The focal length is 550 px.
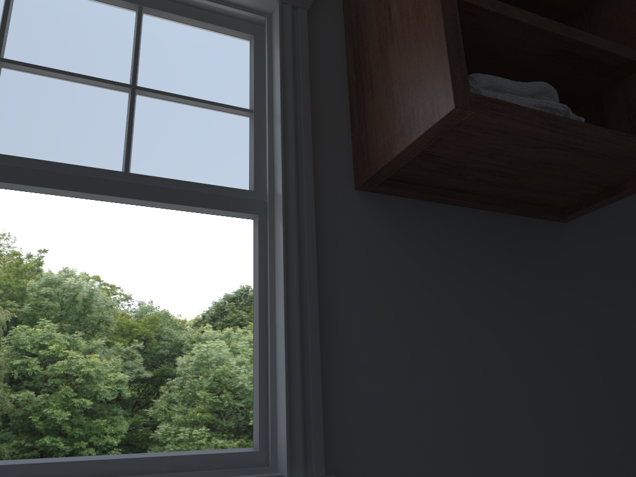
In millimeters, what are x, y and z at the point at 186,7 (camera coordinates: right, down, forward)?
(-305, -535, 1278)

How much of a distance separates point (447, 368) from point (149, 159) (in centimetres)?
215

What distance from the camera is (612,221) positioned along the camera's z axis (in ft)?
5.18

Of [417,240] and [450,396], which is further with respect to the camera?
[417,240]

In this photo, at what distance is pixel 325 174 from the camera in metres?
1.21

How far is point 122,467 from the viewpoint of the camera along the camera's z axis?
35.5 inches

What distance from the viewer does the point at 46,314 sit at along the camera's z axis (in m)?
12.5

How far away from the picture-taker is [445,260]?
4.18 feet

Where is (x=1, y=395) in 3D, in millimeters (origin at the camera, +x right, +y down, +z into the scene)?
(-6554, 3261, 11408)

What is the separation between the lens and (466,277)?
1.28 meters

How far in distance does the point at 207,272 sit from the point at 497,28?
13.4 meters

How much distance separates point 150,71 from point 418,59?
2360mm

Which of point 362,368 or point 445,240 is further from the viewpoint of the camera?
point 445,240

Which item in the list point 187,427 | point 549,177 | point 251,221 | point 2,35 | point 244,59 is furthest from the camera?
point 251,221

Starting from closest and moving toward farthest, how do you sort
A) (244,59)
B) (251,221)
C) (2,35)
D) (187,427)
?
(2,35)
(244,59)
(187,427)
(251,221)

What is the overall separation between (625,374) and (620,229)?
1.38ft

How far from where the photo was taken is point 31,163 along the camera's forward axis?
102 centimetres

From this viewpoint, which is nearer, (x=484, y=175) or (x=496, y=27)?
(x=496, y=27)

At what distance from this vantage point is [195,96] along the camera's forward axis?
3084 millimetres

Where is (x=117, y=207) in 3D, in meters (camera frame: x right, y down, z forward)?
(-5.13, -0.80, 14.07)

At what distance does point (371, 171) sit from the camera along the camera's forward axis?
117 centimetres

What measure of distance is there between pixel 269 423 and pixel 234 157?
219 cm

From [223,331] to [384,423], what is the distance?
42.0 feet
